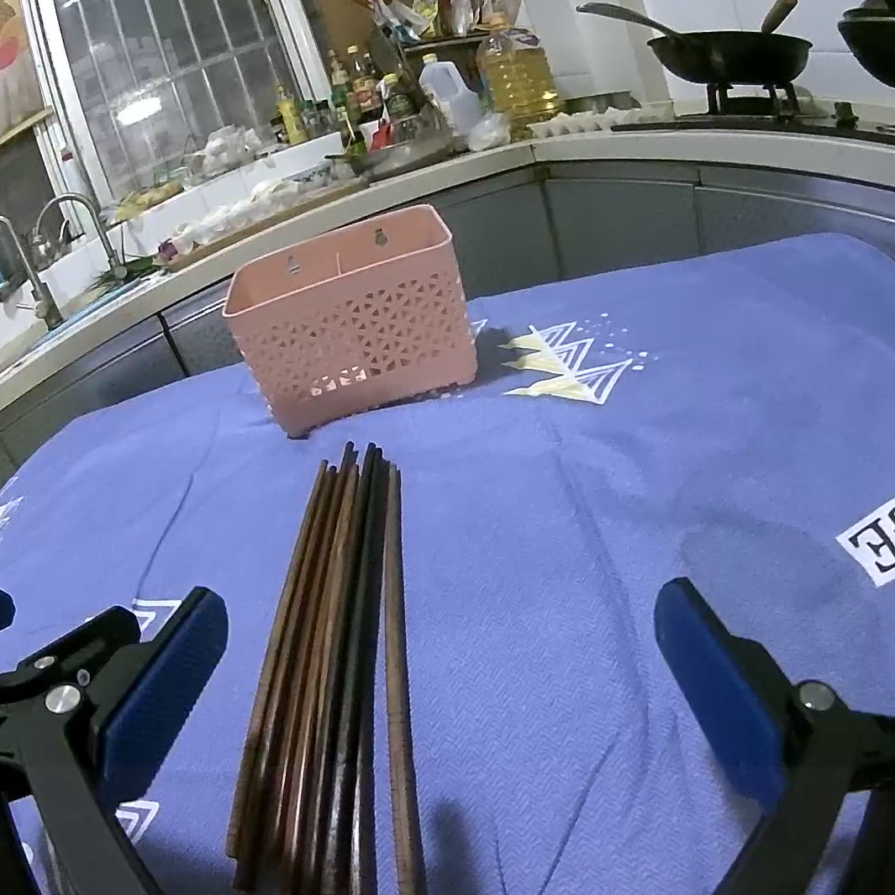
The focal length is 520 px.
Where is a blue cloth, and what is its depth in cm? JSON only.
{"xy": [794, 386], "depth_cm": 26.5}
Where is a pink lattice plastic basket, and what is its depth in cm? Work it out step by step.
Pixel: (346, 321)
Endpoints: (242, 354), (461, 288)
Span in pixels = sqrt((461 - 242)^2 + (354 - 288)^2) = 229 px
Actual span: about 15.6 cm
Depth = focal length * actual span / span in pixels = 520 * 15.6 / 229 = 35.4 cm
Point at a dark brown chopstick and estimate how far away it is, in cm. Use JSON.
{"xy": [412, 879], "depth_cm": 12.5}
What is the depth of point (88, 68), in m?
0.922
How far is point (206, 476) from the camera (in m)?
0.362
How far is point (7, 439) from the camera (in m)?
0.675
